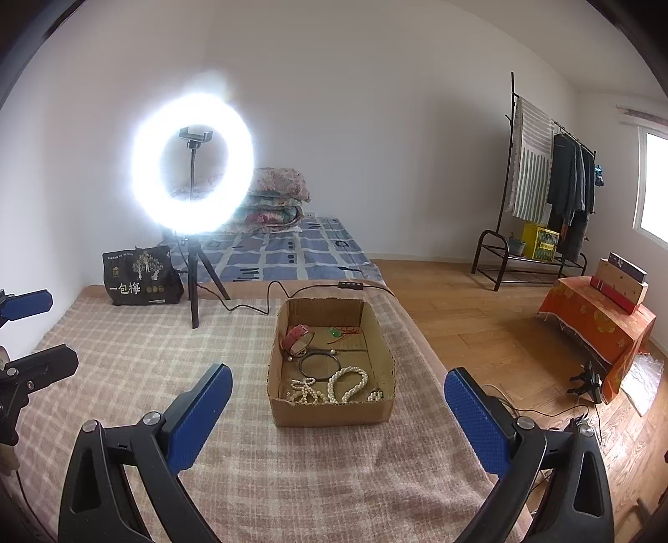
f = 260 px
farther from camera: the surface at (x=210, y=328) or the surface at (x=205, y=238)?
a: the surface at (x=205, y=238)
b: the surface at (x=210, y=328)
a
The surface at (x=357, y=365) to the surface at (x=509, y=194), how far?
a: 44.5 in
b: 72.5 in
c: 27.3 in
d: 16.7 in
b
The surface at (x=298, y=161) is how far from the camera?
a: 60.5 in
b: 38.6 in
a
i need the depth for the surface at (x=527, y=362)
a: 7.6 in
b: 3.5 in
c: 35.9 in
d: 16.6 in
c
